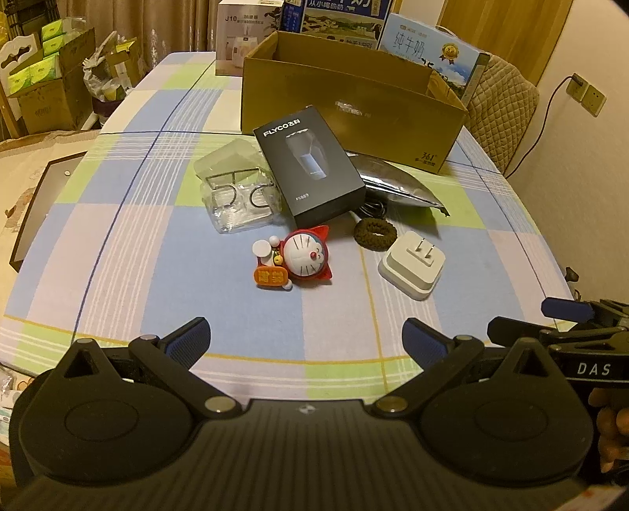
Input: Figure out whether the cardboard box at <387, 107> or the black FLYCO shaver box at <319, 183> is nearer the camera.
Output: The black FLYCO shaver box.
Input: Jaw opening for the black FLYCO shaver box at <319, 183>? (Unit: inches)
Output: 3 in.
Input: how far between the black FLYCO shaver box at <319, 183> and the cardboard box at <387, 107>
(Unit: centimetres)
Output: 19 cm.
